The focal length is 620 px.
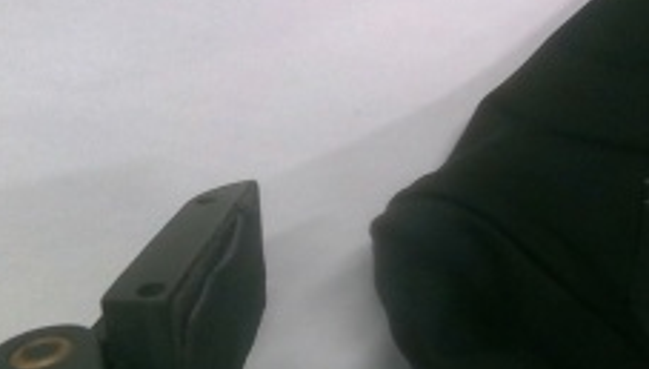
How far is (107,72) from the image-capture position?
0.13 metres

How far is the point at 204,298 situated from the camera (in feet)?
0.24

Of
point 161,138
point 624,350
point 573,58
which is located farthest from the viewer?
point 573,58

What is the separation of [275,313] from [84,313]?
0.110ft

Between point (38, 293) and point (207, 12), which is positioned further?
point (207, 12)

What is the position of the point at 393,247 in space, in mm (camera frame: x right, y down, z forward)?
(13, 12, 114)

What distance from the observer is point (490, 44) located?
0.494ft

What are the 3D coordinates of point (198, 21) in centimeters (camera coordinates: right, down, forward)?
(-2.6, -3.5, 13.5)

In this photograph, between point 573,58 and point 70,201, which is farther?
point 573,58

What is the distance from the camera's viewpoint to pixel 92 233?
0.12m

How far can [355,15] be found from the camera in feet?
0.47

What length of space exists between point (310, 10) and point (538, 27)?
2.36 inches

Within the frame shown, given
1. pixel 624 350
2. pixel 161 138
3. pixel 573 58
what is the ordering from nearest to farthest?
pixel 624 350
pixel 161 138
pixel 573 58

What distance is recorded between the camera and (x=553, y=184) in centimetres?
12.7

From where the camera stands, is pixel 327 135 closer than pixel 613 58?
Yes

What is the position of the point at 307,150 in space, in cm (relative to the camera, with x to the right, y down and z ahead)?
(-0.3, -0.7, 13.1)

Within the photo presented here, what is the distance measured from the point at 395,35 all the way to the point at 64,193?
0.08 metres

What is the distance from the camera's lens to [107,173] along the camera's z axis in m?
0.12

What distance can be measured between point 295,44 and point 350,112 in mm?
20

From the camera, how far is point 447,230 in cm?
11.1

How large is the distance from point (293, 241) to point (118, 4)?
0.06 metres

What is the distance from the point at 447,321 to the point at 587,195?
0.05 meters

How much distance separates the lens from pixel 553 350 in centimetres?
10.7
